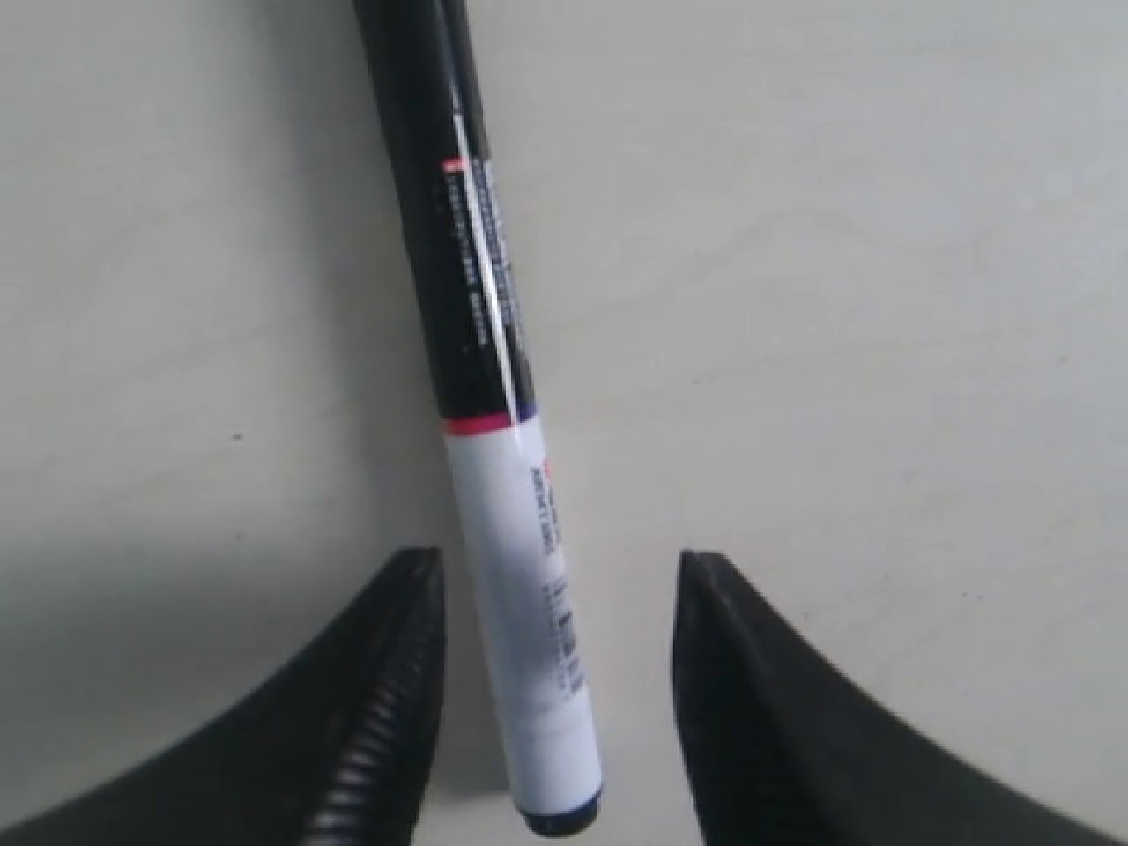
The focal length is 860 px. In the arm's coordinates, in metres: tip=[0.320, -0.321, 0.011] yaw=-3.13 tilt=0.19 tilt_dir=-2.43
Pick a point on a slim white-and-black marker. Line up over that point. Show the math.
Slim white-and-black marker: at (503, 531)
Where the gripper would land: (559, 573)
Error right in the image: about -0.009 m
Error up in the image: about 0.008 m
Image right, in the arm's axes = (cos(yaw), sin(yaw)) = (cos(-3.13), sin(-3.13)) = (-1.000, -0.012)
Image up, in the arm's axes = (-sin(yaw), cos(yaw)) = (0.012, -1.000)
Move = error right * image right + error up * image up = -0.009 * (-1.000, -0.012) + 0.008 * (0.012, -1.000) = (0.009, -0.008) m
New position = tip + move = (0.320, -0.321) + (0.009, -0.008) = (0.329, -0.329) m
Distance to move = sqrt(0.009^2 + (-0.008)^2) = 0.012 m
Lined up before moving (within 0.02 m)? 0.012 < 0.02, so yes
